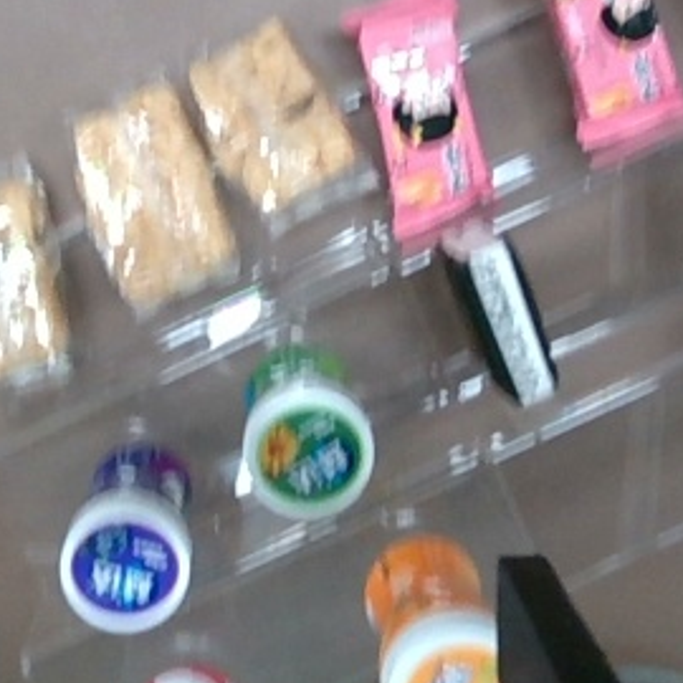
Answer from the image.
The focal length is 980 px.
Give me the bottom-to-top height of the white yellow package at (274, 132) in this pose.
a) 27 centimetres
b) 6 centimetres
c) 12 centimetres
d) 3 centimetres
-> b
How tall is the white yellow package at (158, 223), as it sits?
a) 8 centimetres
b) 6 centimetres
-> b
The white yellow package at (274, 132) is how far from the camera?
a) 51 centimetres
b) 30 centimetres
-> a
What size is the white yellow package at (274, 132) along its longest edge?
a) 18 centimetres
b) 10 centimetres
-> b
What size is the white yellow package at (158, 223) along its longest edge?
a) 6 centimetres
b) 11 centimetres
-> b
